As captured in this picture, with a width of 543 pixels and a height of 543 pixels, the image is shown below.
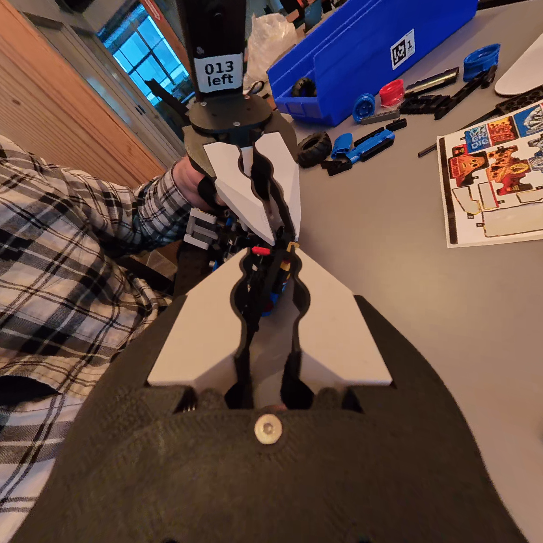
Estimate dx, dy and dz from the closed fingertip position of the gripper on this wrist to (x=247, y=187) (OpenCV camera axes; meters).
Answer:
(-0.018, -0.045, 0.010)

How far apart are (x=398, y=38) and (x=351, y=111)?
0.104 meters

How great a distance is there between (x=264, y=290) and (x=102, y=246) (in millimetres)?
341

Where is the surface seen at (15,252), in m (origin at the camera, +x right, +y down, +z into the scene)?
(-0.236, -0.018, 0.210)

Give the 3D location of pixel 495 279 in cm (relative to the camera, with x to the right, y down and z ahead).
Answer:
(14.1, 0.5, 14.3)

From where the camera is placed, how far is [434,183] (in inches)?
8.31

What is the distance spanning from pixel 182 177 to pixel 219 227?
3.07 inches

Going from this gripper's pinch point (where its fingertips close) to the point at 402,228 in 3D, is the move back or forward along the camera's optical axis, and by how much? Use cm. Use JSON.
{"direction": "forward", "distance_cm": 4.9}

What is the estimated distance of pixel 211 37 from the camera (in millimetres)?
164

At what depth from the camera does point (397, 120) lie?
0.287 metres

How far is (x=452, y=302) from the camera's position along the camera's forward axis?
0.485ft

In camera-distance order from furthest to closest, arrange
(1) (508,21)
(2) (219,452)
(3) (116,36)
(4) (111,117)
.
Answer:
1. (3) (116,36)
2. (4) (111,117)
3. (1) (508,21)
4. (2) (219,452)

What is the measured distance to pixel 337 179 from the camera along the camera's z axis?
295mm

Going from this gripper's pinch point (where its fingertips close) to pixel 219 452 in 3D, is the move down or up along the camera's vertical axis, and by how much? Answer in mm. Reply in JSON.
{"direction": "down", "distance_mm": 51}

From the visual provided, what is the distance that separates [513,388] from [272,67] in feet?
1.967

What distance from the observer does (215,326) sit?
0.258ft

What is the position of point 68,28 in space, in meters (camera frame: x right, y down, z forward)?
(-2.982, -3.562, 3.339)

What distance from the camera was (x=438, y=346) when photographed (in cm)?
13.9

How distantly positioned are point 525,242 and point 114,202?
0.470 meters

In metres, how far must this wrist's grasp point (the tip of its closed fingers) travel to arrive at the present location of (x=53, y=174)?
0.340

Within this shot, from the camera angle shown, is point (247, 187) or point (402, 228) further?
point (402, 228)

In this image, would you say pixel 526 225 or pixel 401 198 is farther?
pixel 401 198

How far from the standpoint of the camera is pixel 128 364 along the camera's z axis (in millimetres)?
67

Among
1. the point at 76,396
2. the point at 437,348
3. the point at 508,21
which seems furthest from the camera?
the point at 508,21

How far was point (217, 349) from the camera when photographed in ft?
0.233

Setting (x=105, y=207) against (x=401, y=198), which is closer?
(x=401, y=198)

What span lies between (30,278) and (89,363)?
0.313ft
